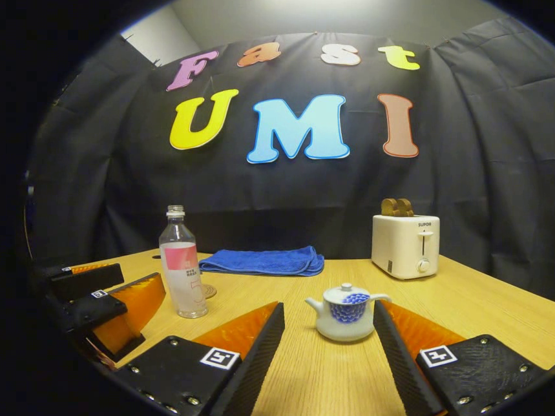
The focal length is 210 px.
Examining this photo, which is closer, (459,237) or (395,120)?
(459,237)

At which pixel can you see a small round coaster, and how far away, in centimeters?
[209, 293], 38.3 centimeters

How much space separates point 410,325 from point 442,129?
857 millimetres

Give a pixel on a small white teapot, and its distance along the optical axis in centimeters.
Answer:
(344, 313), 20.6 centimeters

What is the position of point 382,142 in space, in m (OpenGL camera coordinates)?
(0.356, 0.270, -0.624)

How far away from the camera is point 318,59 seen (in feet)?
2.343

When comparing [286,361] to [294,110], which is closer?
[286,361]

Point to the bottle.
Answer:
(183,271)

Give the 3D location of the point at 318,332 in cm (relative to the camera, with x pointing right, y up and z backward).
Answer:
(4.7, -19.9, -23.7)

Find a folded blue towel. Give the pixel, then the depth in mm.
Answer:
(261, 260), 573 mm

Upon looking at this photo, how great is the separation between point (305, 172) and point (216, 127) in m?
0.410

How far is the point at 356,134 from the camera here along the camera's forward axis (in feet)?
2.086

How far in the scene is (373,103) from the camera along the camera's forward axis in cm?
64.0

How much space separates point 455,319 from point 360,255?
0.441 meters

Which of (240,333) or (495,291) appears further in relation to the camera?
(495,291)

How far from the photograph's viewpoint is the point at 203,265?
1.782 feet

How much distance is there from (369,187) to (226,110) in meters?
0.645

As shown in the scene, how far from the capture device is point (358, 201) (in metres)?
0.624

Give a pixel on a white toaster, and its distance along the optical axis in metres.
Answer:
[405,245], 0.372 metres

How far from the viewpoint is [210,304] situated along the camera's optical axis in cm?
34.1

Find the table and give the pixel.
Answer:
(495,313)

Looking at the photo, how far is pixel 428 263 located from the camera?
13.63 inches

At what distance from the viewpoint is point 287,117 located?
0.689 metres
